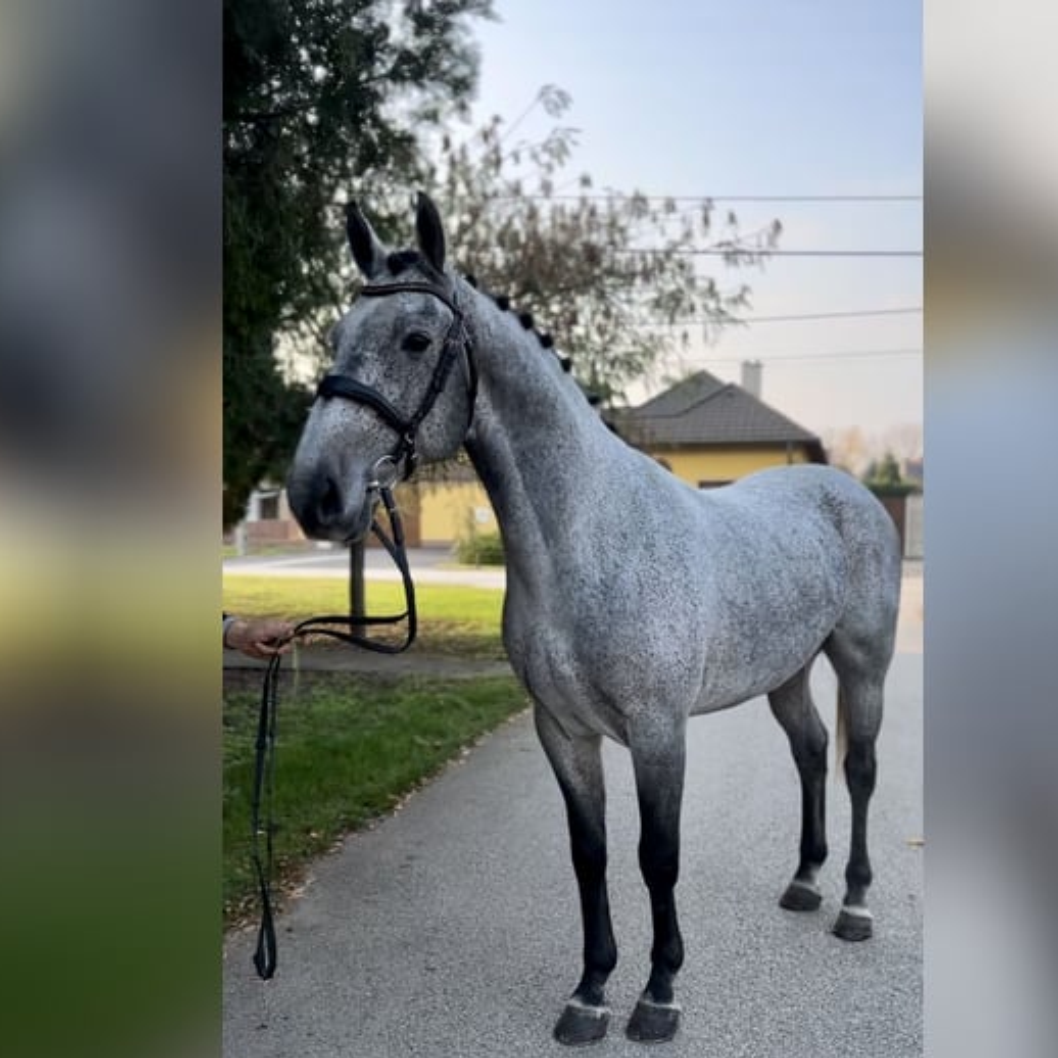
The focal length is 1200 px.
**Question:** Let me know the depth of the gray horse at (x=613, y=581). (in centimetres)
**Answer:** About 288.0 cm from the camera.

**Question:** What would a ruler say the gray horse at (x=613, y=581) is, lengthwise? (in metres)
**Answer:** I'd guess 2.177 m.

